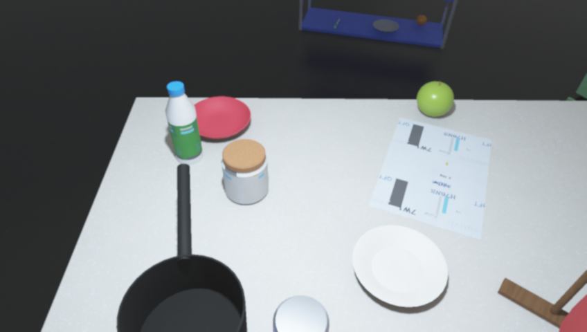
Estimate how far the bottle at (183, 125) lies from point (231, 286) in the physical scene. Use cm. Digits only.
33.7
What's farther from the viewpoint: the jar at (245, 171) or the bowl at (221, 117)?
bowl
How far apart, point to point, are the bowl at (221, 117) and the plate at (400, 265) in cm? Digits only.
53.0
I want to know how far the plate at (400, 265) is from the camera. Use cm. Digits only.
74.2
